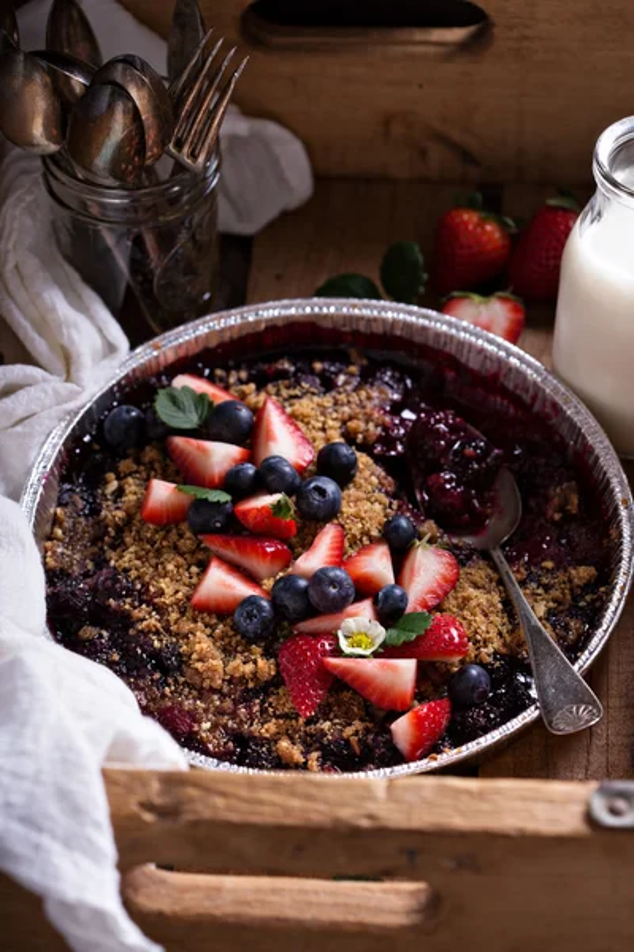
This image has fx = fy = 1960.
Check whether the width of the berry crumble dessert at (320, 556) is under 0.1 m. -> no
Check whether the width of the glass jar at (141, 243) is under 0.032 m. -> no
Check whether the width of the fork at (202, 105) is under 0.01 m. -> no
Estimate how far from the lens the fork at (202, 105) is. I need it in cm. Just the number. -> 80.6
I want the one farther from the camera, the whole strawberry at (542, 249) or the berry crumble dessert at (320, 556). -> whole strawberry
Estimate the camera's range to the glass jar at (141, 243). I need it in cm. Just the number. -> 84.0
